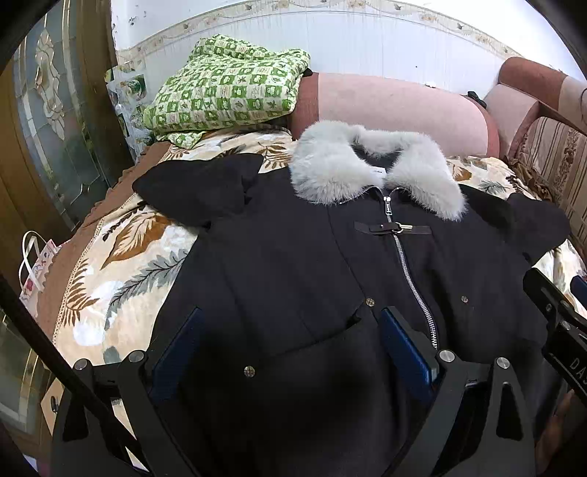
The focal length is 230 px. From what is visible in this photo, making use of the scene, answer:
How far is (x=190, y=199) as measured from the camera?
296 mm

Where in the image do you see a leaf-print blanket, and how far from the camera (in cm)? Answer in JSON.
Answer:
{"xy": [121, 264], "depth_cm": 29.0}

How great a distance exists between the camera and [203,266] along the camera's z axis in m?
0.228

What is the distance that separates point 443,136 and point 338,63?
49.4cm

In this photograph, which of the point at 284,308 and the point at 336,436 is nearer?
the point at 336,436

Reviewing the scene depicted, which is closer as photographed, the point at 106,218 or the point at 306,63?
the point at 106,218

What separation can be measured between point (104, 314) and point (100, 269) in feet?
0.355

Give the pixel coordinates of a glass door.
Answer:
(55, 121)

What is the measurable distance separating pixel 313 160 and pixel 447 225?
26.4 cm

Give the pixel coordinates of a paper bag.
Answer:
(35,272)

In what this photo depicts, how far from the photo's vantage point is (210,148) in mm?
577

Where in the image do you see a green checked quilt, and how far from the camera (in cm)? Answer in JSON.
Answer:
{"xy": [228, 88], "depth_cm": 49.5}

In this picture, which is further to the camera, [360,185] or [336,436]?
[360,185]

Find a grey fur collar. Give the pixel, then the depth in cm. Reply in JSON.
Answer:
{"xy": [374, 176], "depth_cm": 36.9}

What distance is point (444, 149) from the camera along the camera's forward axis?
57.1 cm

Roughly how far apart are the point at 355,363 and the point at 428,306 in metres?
0.120

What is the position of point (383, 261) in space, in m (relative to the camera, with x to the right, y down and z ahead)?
(0.113, 0.021, 0.264)

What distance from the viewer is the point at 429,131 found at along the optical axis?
55.0 centimetres

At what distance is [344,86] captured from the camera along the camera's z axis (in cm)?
56.3

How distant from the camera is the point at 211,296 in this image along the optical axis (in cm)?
20.2

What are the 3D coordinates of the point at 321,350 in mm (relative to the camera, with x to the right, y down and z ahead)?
(21, 79, 154)

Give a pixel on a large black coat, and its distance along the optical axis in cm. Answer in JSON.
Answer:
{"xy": [294, 264], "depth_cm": 24.7}

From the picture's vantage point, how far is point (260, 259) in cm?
24.1
